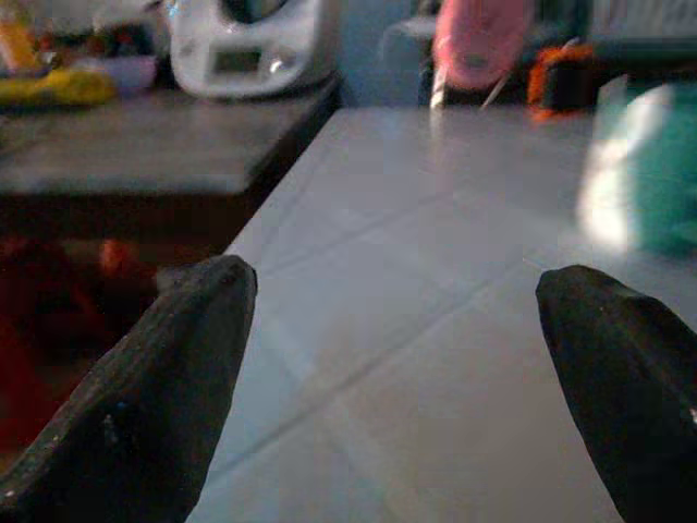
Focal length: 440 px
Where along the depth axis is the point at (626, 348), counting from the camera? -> I'd estimate 69 millimeters.
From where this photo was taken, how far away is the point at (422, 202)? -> Estimated at 394 millimeters.
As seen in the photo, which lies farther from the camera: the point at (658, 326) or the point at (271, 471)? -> The point at (271, 471) is deeper.
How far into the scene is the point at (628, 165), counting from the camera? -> 250 millimeters from the camera.
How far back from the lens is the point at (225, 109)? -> Close to 749 millimeters.
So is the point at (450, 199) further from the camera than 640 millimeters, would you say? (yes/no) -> No.
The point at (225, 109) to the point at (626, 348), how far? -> About 772 millimeters, straight-line.
